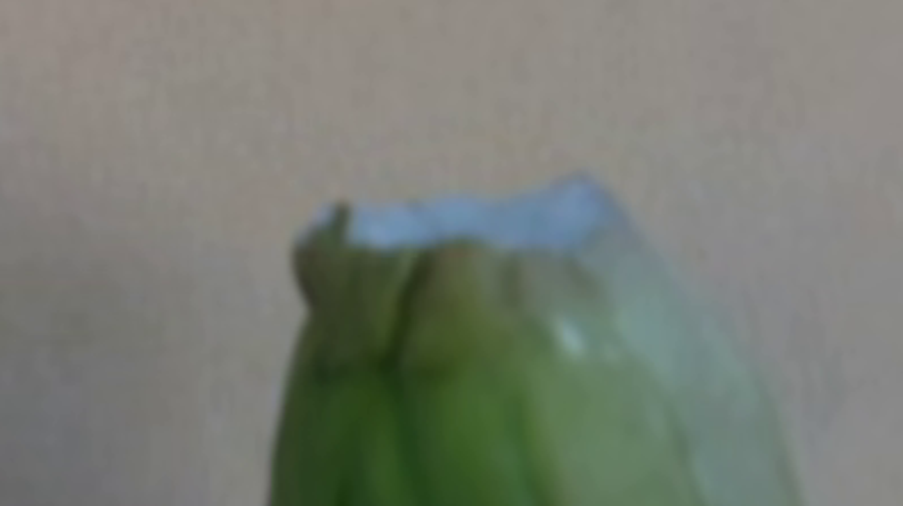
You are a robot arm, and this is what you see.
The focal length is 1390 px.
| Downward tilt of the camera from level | 86° |
